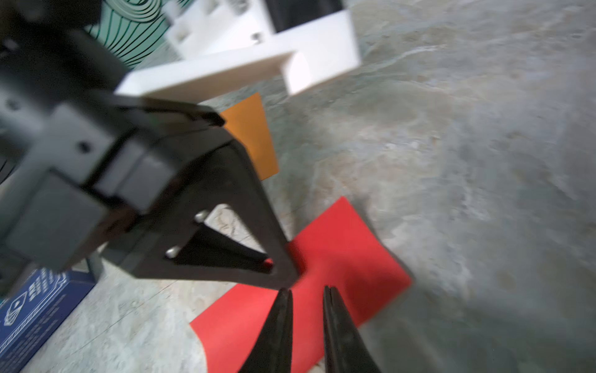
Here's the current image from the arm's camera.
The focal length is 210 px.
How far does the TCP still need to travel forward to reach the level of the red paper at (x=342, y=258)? approximately 3.1cm
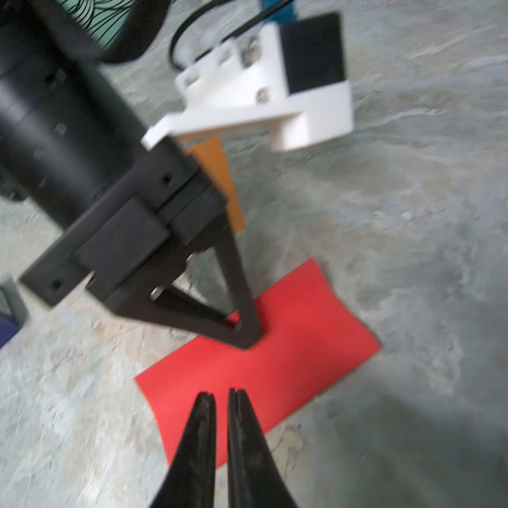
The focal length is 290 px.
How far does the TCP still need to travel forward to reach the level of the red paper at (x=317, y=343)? approximately 5.3cm
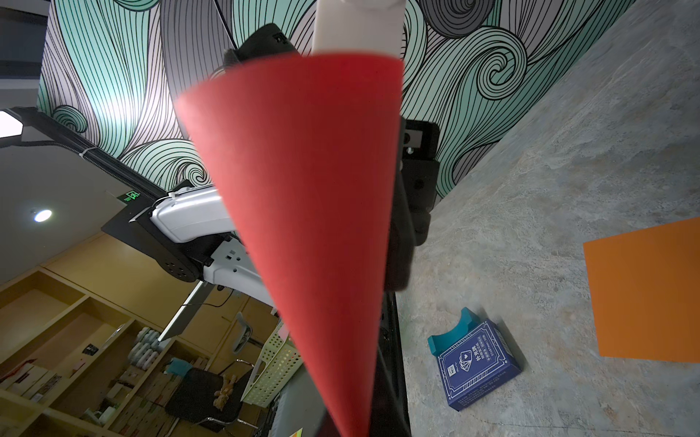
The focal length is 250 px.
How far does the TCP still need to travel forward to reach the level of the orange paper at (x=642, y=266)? approximately 12.1cm
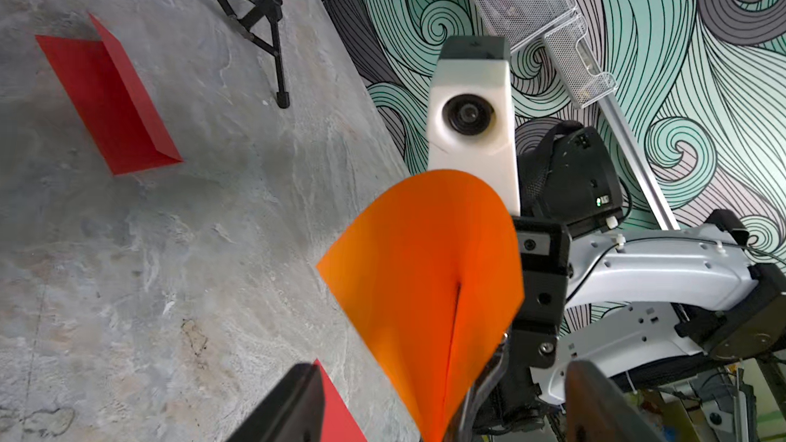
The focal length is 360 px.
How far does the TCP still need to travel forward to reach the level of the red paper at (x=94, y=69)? approximately 26.0cm
